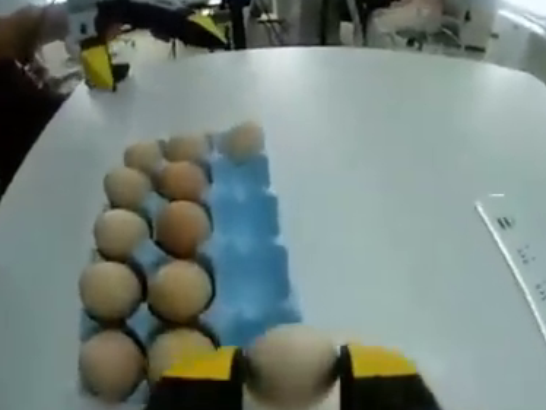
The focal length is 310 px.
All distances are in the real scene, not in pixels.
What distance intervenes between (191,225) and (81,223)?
14.8 cm

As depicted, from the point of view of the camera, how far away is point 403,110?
39.4 cm

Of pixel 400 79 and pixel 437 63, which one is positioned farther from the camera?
pixel 437 63

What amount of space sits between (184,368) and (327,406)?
0.304ft

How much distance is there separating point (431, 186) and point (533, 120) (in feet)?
1.213

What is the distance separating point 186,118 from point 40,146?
25.5 centimetres

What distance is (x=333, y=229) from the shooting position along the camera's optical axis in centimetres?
25.3

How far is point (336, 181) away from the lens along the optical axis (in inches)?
11.53

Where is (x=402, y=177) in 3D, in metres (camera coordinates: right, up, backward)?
(0.134, 0.029, -0.298)

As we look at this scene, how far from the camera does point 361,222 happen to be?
0.259 metres

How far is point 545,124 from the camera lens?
0.399 metres

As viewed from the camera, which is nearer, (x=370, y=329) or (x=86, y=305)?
(x=86, y=305)

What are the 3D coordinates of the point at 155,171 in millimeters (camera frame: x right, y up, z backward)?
(-104, 29, -257)

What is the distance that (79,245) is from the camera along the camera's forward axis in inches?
9.44

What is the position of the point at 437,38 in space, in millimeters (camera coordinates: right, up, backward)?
(1069, 1109, -1599)

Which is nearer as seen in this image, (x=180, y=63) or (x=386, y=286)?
(x=386, y=286)

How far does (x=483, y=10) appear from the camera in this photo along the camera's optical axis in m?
2.338

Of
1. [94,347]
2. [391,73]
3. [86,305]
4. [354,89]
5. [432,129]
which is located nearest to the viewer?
[94,347]

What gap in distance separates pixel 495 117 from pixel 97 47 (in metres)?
0.551

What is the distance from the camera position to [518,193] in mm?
279

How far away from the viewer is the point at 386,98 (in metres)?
0.416

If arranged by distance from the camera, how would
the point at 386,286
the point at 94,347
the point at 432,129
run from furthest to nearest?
the point at 432,129
the point at 386,286
the point at 94,347

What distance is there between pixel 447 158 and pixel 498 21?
346.9cm
